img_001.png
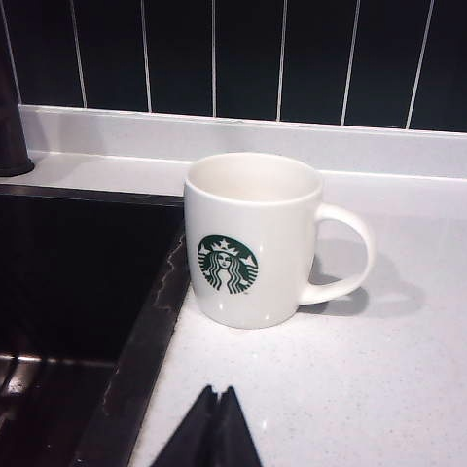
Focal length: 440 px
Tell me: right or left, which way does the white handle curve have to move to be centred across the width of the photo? left
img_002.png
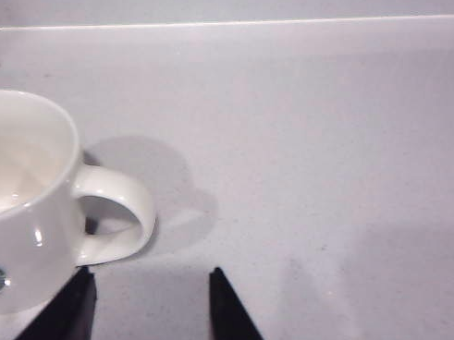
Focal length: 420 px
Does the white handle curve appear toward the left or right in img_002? left
